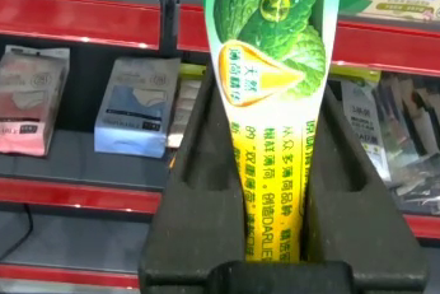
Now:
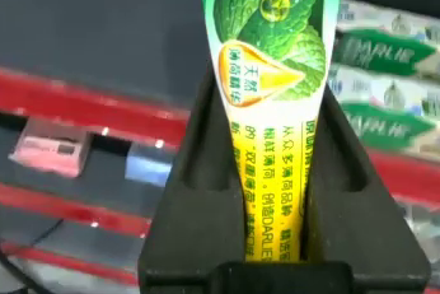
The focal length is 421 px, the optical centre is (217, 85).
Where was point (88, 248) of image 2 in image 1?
[63, 254]
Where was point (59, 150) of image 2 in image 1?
[21, 131]
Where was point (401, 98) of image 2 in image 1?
out of view
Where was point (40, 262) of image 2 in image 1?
[11, 279]
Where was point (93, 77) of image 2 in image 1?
out of view
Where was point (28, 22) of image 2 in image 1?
out of view
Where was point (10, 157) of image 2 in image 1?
out of view
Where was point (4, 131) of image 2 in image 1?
out of view
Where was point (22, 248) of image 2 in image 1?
out of view
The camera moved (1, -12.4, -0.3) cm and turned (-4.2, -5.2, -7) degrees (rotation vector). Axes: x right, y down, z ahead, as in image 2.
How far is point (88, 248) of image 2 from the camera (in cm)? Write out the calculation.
In image 1: (63, 254)
Lens distortion: small
Without the rotation = (63, 254) rotated by (4.2, 5.2, 7) degrees = (92, 198)
Parallax in y = 198 − 248 = -50 px
Pixels from centre = 198 − 85 = 113 px
Depth = (focal length × move down − pixels from centre × move ahead) / parallax = (421 × (-12.4) − 113 × (-0.3)) / (-50) = (-5220.4 − (-33.9)) / (-50) = -5186.5 / (-50) = 103.7 cm
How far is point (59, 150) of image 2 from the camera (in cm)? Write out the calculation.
In image 1: (21, 131)
Lens distortion: small
Without the rotation = (21, 131) rotated by (4.2, 5.2, 7) degrees = (64, 78)
Parallax in y = 78 − 150 = -72 px
Pixels from centre = 78 − 85 = -7 px
Depth = (focal length × move down − pixels from centre × move ahead) / parallax = (421 × (-12.4) − (-7) × (-0.3)) / (-72) = (-5220.4 − 2.1) / (-72) = -5222.5 / (-72) = 72.5 cm
